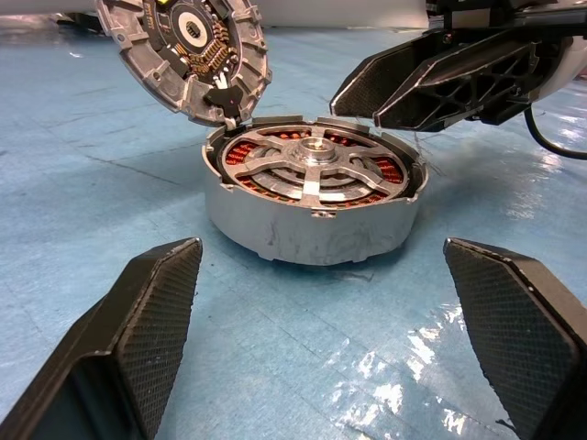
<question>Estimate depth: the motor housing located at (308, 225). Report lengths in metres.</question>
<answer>Approximately 0.120 m</answer>
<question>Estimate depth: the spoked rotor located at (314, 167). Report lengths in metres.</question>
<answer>Approximately 0.147 m</answer>
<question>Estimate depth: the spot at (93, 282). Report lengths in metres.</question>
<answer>Approximately 0.123 m</answer>
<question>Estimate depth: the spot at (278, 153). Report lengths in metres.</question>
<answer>Approximately 0.159 m</answer>
